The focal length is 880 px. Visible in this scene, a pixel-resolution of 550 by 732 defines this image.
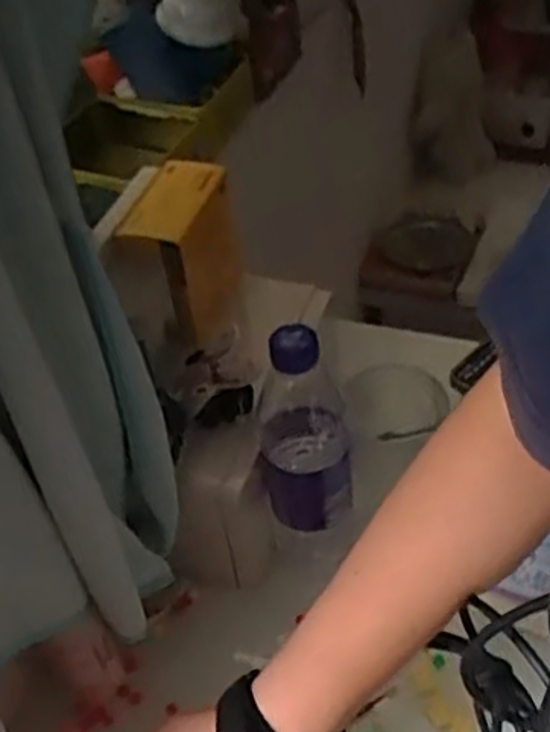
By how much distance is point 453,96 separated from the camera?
1.628 metres

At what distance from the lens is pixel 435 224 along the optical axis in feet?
5.174

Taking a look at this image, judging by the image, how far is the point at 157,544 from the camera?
666 mm

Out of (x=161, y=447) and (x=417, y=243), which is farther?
(x=417, y=243)

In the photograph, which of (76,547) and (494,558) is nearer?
(494,558)

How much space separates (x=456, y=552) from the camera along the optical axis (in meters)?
0.396

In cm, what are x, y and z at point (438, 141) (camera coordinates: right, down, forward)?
(28.1, -37.1, 158.4)

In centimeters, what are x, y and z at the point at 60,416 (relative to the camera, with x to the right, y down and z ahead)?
(-13.0, 3.3, 53.6)

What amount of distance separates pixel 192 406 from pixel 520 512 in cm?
28.6

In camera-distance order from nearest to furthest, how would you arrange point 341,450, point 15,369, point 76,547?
point 15,369 < point 76,547 < point 341,450

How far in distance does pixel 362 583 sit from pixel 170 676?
0.285 m

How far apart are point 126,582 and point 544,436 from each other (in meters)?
0.348

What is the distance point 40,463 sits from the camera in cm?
52.3

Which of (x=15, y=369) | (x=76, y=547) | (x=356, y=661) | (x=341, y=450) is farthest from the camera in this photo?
(x=341, y=450)

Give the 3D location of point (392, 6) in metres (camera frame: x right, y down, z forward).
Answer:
(0.167, -0.490, 1.333)

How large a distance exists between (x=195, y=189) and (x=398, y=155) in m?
0.808

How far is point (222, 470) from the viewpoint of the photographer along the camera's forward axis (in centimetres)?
63.2

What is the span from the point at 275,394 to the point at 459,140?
1152 mm

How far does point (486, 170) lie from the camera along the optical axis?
1713 millimetres

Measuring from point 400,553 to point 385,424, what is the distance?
32.8cm

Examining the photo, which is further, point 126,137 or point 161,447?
point 126,137

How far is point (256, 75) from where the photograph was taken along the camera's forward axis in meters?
0.909

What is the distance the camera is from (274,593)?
26.14 inches
